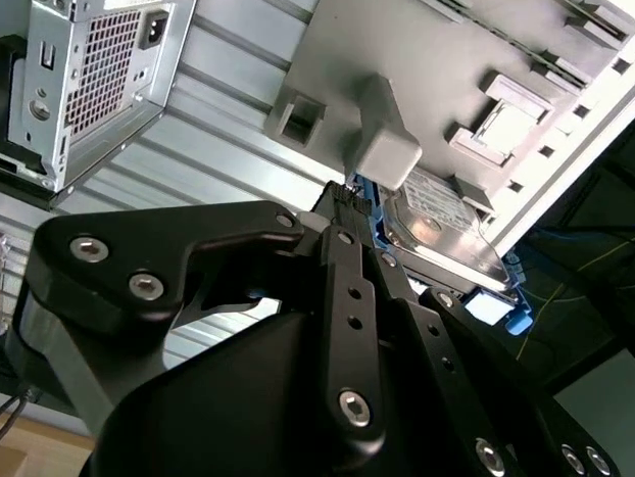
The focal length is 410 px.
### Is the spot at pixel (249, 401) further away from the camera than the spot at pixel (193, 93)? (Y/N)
N

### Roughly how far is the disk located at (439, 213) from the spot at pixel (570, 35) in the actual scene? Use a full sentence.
Between the disk located at (439, 213) and the spot at pixel (570, 35), the distance is 0.165m.

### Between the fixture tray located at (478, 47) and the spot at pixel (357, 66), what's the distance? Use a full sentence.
The straight-line distance between the fixture tray located at (478, 47) and the spot at pixel (357, 66) is 0.092m.

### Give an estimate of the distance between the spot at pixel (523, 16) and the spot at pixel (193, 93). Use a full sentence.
The distance from the spot at pixel (523, 16) to the spot at pixel (193, 93) is 0.264m.

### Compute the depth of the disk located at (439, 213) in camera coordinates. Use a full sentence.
The depth of the disk located at (439, 213) is 0.290m.

